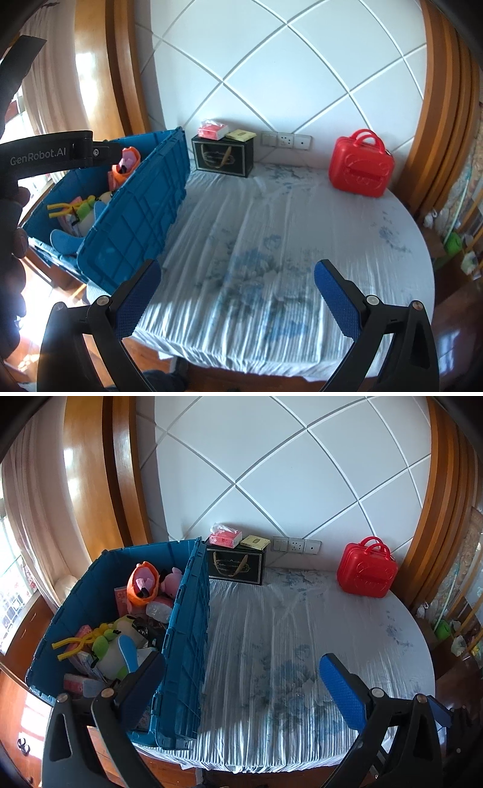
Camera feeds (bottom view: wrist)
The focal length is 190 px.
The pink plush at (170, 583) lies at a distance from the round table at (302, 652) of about 19.6 inches.
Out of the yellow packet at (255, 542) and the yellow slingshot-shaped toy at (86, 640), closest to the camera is the yellow slingshot-shaped toy.
